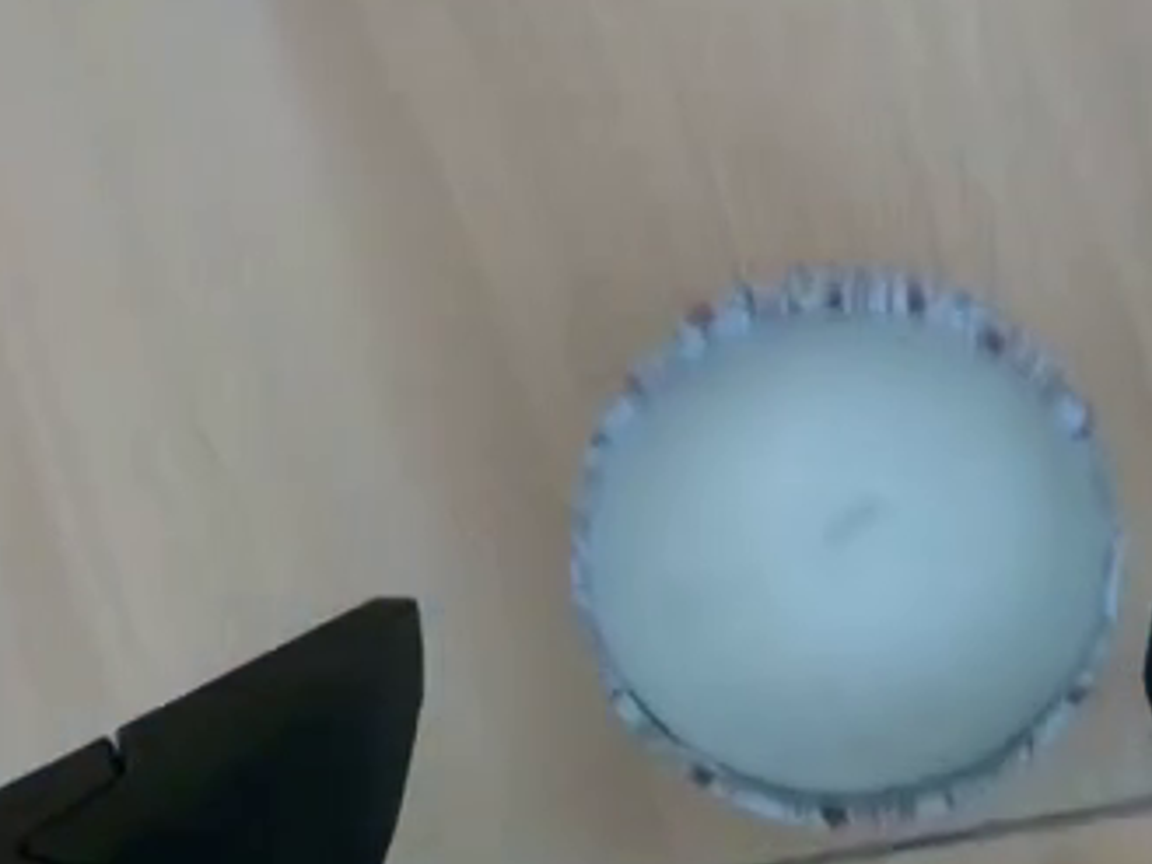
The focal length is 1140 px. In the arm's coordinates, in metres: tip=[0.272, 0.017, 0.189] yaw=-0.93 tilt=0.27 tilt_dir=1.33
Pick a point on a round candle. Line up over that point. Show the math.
Round candle: at (852, 529)
Where the gripper would land: (793, 595)
Error right in the image ≈ 0.006 m
Error up in the image ≈ 0.008 m
Image right, in the arm's axes = (cos(yaw), sin(yaw)) = (cos(-0.93), sin(-0.93)) = (0.598, -0.802)
Image up, in the arm's axes = (-sin(yaw), cos(yaw)) = (0.802, 0.598)
Move = error right * image right + error up * image up = 0.006 * (0.598, -0.802) + 0.008 * (0.802, 0.598) = (0.010, 0.000) m
Goal = tip + move = (0.272, 0.017) + (0.010, 0.000) = (0.282, 0.017) m
Distance to move = sqrt(0.010^2 + 0.000^2) = 0.010 m
Lined up already (within 0.02 m)? 0.010 < 0.02, so yes
